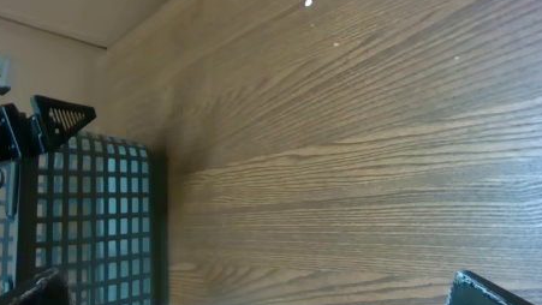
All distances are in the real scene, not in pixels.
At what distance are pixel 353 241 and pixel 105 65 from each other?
84.8 centimetres

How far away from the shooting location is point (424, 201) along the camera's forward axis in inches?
16.55

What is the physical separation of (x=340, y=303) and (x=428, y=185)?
182 mm

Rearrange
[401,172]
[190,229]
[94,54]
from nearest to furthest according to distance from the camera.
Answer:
[401,172] → [190,229] → [94,54]

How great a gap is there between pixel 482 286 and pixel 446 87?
0.37 metres

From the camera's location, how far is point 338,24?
1.683 ft

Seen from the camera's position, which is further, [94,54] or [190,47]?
[94,54]

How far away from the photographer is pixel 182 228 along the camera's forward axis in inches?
28.42

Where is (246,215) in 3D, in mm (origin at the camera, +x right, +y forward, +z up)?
(-38, 606, -98)

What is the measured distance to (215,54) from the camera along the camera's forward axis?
0.69 meters

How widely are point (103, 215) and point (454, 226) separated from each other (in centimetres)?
53.4

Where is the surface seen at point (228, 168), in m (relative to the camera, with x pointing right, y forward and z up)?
(-0.070, 0.644, -0.027)

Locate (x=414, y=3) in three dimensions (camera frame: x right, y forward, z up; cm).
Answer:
(16.2, 44.4, 17.0)

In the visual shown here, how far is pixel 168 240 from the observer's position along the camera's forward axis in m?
0.75

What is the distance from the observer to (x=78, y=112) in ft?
1.57

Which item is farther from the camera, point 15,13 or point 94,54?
point 94,54

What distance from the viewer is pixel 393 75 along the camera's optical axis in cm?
45.6

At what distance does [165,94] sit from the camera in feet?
2.62

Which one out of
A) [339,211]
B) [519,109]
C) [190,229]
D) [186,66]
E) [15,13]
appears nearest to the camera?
[519,109]

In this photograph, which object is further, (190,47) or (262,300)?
(190,47)

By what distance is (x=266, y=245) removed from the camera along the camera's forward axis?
573 millimetres

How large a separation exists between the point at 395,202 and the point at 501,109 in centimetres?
14.2

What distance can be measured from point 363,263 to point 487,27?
0.938ft
